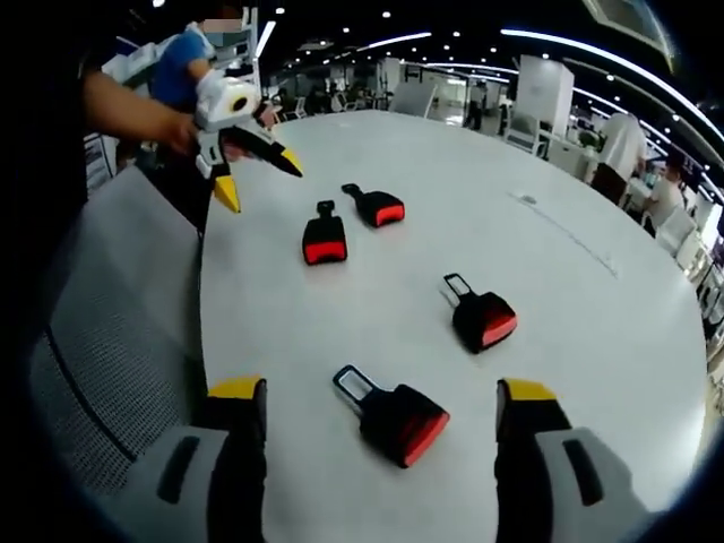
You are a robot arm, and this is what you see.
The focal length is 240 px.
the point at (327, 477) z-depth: 12.3 centimeters.
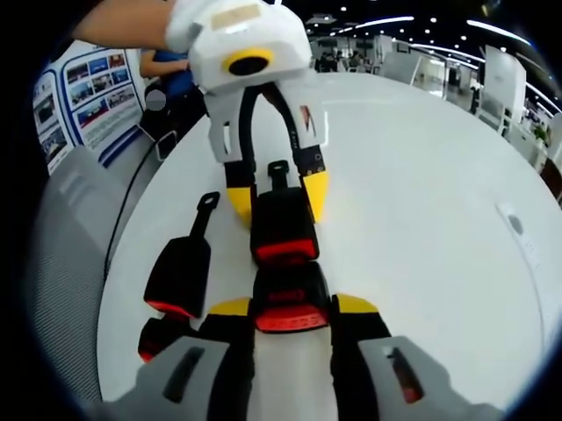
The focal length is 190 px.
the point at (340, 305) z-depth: 8.9 centimeters.
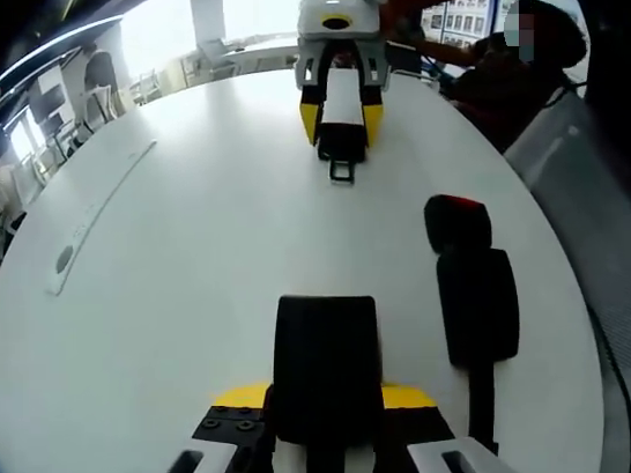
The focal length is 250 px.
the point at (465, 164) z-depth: 26.1 centimeters.
